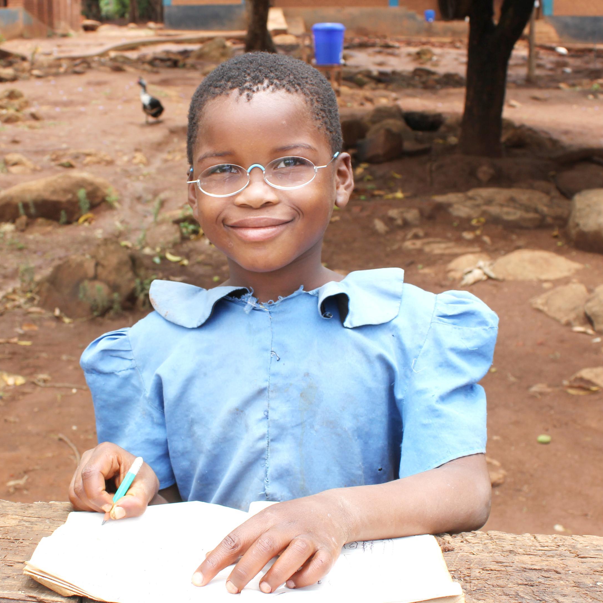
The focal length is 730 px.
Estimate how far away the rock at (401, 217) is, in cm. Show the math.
Endpoints: (386, 216), (421, 214)
Actual span ≈ 30.2 cm
Span in pixels = √((421 − 386)² + (216 − 214)²) = 35 px
Depth = focal length × actual span / span in pixels = 730 × 30.2 / 35 = 629.9 cm
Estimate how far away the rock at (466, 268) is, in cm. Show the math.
Endpoints: (446, 273), (490, 261)
Actual span ≈ 33.4 cm
Span in pixels = √((490 − 446)² + (273 − 261)²) = 46 px
Depth = focal length × actual span / span in pixels = 730 × 33.4 / 46 = 530.0 cm
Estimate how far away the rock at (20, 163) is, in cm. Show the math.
Endpoints: (4, 163), (33, 163)
Actual span ≈ 29.8 cm
Span in pixels = 33 − 4 = 29 px
Depth = focal length × actual span / span in pixels = 730 × 29.8 / 29 = 750.1 cm
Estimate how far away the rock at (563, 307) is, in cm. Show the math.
Endpoints: (530, 300), (587, 300)
Actual span ≈ 36.0 cm
Span in pixels = 587 − 530 = 57 px
Depth = focal length × actual span / span in pixels = 730 × 36.0 / 57 = 461.1 cm
